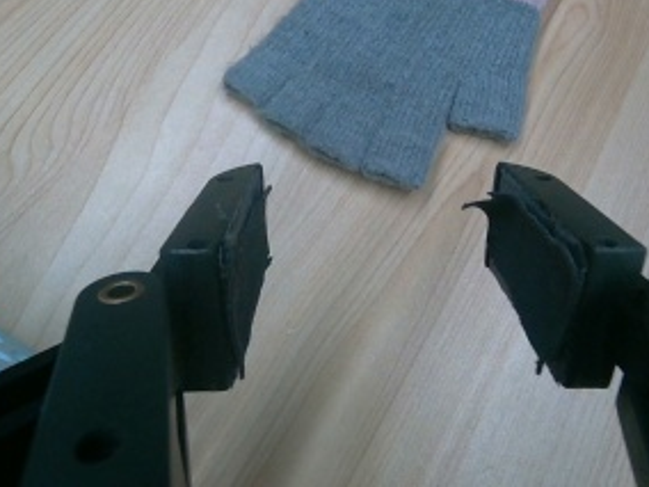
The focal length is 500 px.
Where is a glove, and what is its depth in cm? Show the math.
Position in the image: (394, 58)
Endpoints: (293, 10), (526, 74)
Size in the image = √((526 − 293)² + (74 − 10)²) = 242 px
Actual size ≈ 10.5 cm
Depth = focal length × actual size / size in the image = 500 × 10.5 / 242 = 21.7 cm
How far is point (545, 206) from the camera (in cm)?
9.0
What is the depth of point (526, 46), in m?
0.22
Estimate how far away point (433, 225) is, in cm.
18.9
